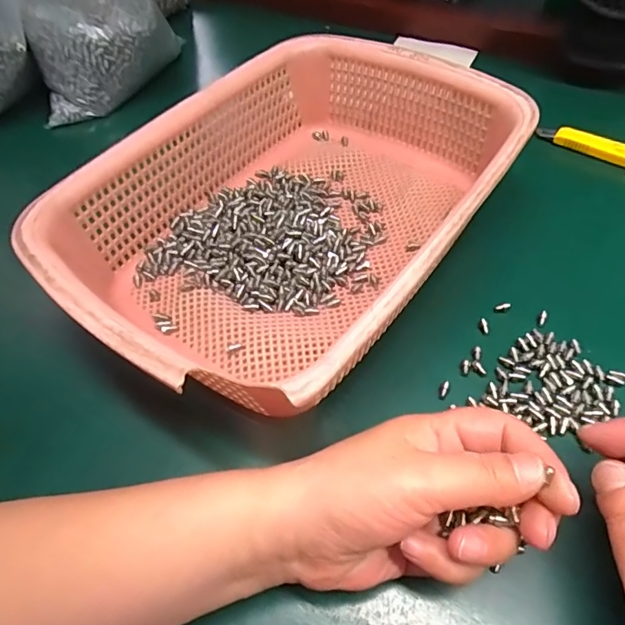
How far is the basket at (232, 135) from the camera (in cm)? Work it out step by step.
Edges: (432, 55), (166, 387)
Real size ≈ 27.9 cm
Size in pixels = √((432 - 166)² + (387 - 55)²) = 425 px
Focal length ≈ 490 px
Distance = focal length × real size / size in pixels = 490 × 27.9 / 425 = 32.2 cm
